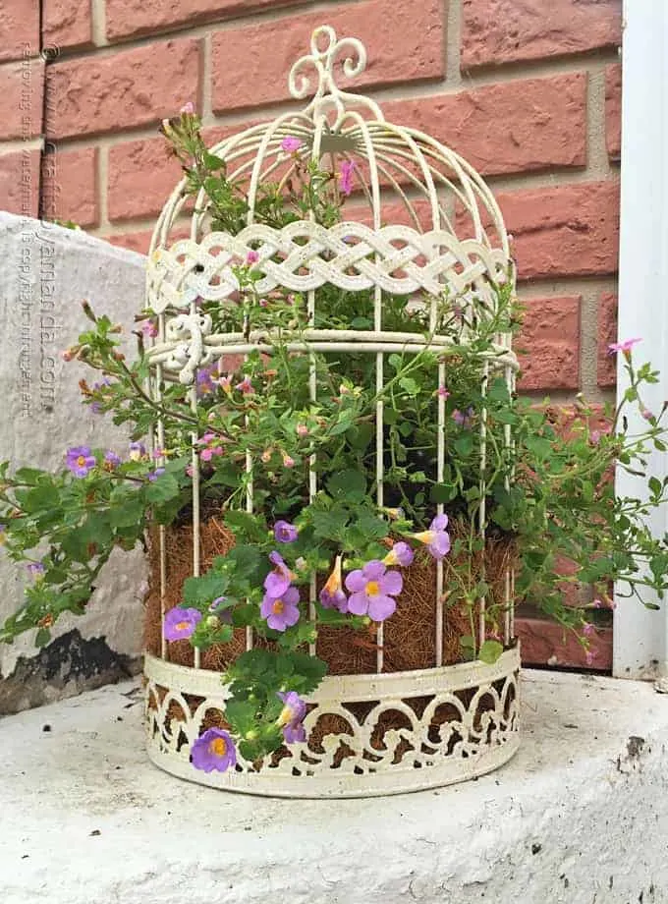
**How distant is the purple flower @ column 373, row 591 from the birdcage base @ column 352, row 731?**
99 millimeters

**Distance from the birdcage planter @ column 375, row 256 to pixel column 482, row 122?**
305 millimeters

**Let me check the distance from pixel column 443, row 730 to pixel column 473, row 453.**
152 millimeters

